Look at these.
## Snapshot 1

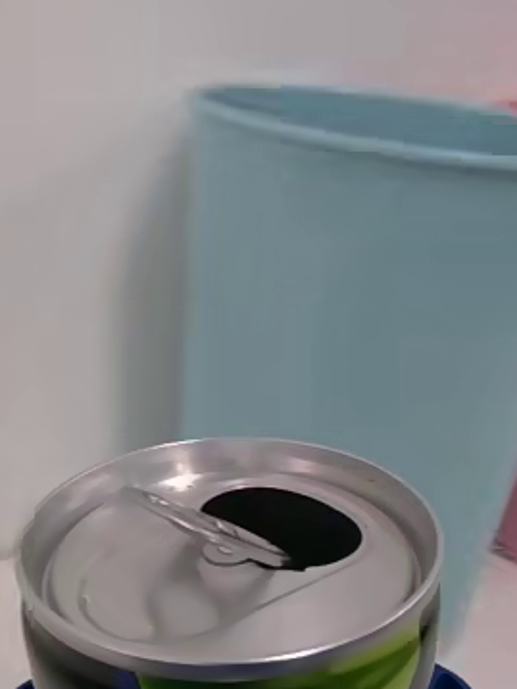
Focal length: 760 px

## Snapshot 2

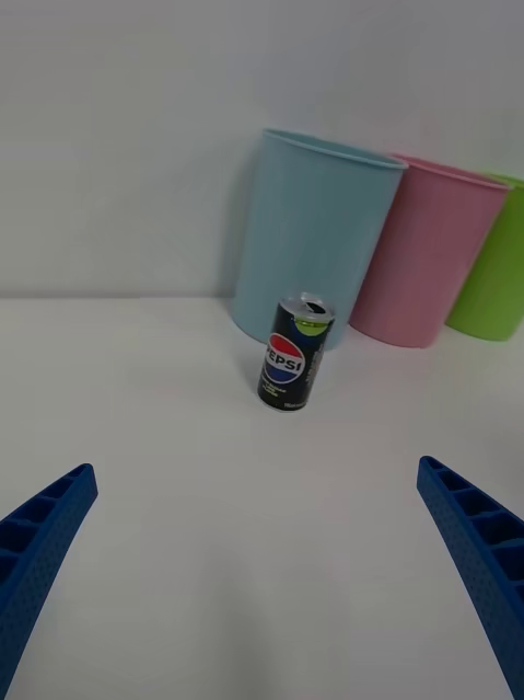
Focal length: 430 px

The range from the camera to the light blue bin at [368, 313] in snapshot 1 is 24cm.
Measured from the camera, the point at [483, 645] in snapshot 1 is 35cm away.
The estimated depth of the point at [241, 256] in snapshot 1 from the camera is 26cm.
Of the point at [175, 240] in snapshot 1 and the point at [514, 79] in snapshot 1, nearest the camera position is the point at [175, 240] in snapshot 1.
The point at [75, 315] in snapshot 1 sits 34cm from the camera.
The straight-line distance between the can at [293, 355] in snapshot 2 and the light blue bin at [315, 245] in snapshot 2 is 14cm.
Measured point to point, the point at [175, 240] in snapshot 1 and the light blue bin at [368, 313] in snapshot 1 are 14cm apart.
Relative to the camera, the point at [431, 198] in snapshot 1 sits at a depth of 22cm.
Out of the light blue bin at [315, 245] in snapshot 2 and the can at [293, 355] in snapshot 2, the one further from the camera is the light blue bin.
